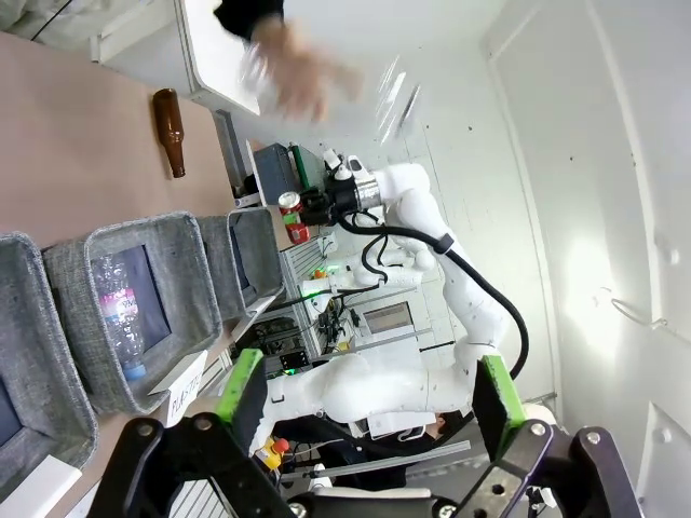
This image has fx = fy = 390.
1. Does the spot at pixel column 61, row 423 fall at a range of less than 60 cm from the camera? (yes/no)
Yes.
2. Who's farther from the camera here, the spot at pixel column 498, row 155 or the spot at pixel column 625, row 145?
The spot at pixel column 498, row 155.
3. depth of the spot at pixel column 527, row 308
Answer in cm.
330 cm.
4. Which is nearer in depth, the spot at pixel column 34, row 345 or the spot at pixel column 149, row 266?
The spot at pixel column 34, row 345.
5. What distance separates the spot at pixel column 61, row 423 from the spot at pixel column 149, row 266 (cm)?
34 cm.
6. depth of the spot at pixel column 600, row 112
Answer in cm.
182 cm.
7. how far the spot at pixel column 34, row 345 from the spot at pixel column 527, row 308
Answer in cm.
364 cm.
